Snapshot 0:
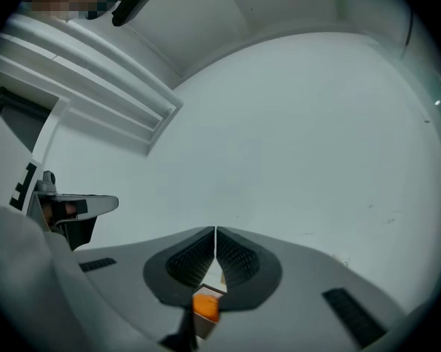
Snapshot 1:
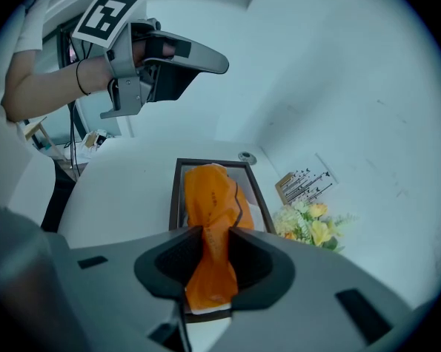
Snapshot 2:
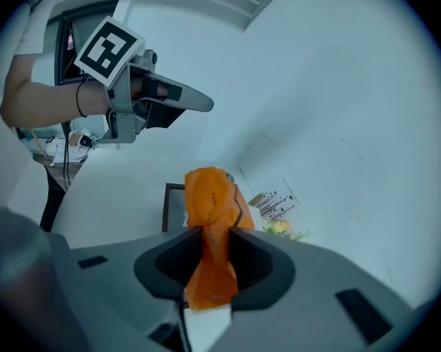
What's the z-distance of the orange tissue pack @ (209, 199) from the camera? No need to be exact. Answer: 11 centimeters
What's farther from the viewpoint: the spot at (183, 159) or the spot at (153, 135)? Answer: the spot at (153, 135)
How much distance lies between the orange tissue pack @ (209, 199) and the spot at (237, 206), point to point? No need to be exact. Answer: 3 centimeters
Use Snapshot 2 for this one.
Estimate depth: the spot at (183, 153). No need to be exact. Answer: 92 centimeters
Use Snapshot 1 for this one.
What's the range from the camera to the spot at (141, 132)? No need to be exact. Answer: 79 centimeters
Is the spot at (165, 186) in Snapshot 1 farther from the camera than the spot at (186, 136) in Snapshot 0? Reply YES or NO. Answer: NO
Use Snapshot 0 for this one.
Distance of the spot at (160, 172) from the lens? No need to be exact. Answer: 80 centimeters
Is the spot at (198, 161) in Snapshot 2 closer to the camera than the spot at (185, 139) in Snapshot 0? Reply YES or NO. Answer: YES
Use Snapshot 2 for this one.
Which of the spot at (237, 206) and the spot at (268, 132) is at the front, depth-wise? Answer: the spot at (237, 206)
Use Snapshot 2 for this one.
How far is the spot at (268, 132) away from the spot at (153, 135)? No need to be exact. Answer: 77 centimeters
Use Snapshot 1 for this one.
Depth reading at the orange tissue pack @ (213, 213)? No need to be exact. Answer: 11 centimeters
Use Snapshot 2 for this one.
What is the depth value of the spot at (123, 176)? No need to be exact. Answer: 26 centimeters
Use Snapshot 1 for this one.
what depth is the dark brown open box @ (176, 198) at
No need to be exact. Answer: 12 centimeters
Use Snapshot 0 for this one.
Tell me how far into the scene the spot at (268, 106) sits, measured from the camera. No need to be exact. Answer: 48 centimeters
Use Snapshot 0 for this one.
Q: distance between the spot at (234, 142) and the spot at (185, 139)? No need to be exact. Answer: 38 centimeters
